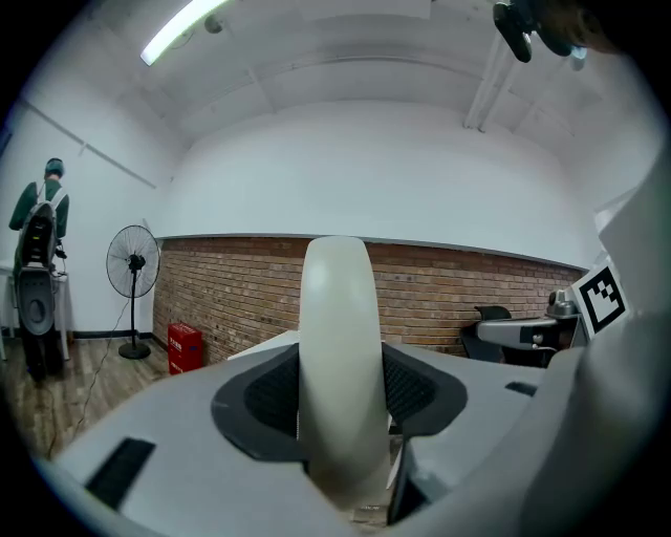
Please tell me the depth of the handset seen at [338, 367] as seen from the camera.

about 8.6 cm

Can you tell how far the surface at [275, 256] is from the camera?

about 121.2 cm

What's the range from the camera to the surface at [345, 166]?

about 108.3 cm

How far is it from the handset seen at [338, 367] over to the surface at [275, 256]?

about 123.9 cm

